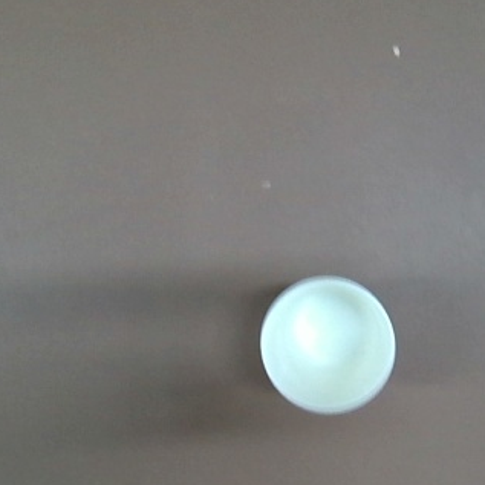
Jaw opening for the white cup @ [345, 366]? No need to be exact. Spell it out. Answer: Eight centimetres
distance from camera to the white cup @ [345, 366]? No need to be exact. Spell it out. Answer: Thirty-seven centimetres
